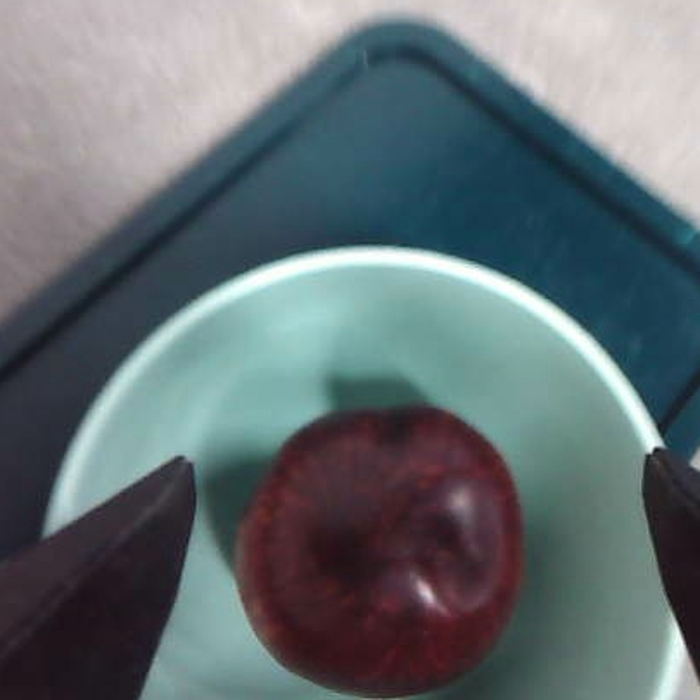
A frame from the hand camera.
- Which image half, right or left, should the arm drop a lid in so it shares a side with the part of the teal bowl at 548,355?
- Right
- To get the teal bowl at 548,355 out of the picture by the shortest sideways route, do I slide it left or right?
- Right
